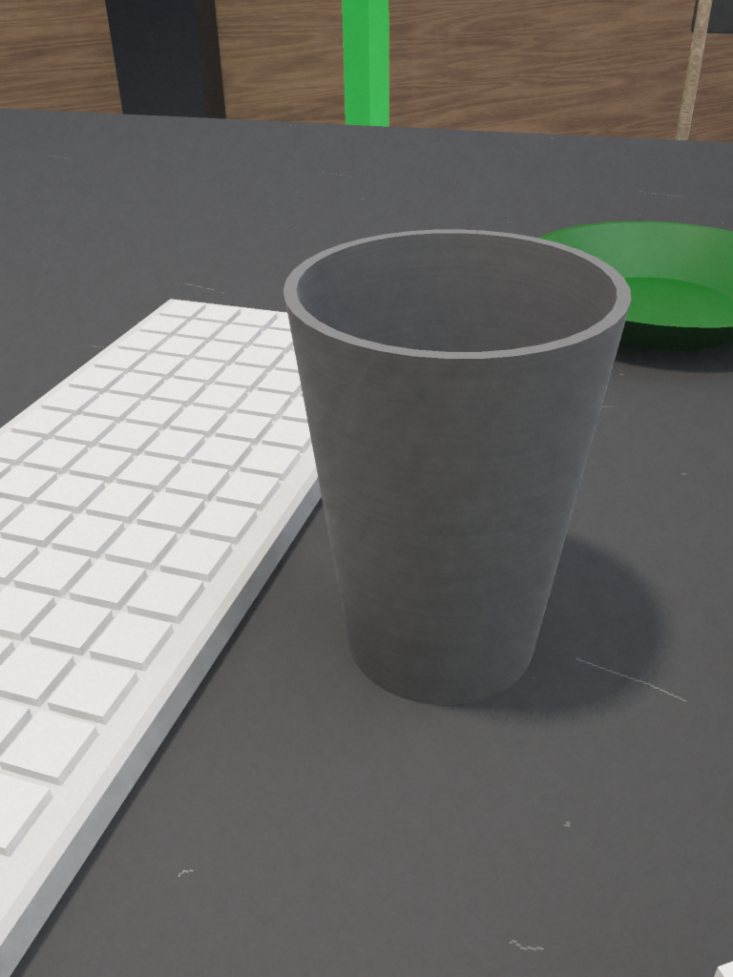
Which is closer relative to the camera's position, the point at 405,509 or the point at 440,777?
the point at 405,509

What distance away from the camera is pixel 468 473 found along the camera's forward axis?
0.191 metres

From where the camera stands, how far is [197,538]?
0.915 feet

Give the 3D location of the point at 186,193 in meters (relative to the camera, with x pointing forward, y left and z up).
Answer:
(0.656, 0.132, 0.216)

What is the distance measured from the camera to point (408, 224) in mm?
587

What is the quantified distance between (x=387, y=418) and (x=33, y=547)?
0.144 metres

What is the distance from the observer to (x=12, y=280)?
1.686 feet

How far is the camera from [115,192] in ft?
2.170

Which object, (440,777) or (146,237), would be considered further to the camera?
(146,237)

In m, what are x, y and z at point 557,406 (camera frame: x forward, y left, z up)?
(0.186, -0.040, 0.017)

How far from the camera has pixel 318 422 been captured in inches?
8.06

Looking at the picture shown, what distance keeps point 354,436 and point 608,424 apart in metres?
0.201

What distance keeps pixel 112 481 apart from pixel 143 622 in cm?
8.0

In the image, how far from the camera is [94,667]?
233mm

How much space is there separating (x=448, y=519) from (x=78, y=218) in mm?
502

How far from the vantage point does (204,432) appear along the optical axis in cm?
33.5

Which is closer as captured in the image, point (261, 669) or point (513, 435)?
point (513, 435)
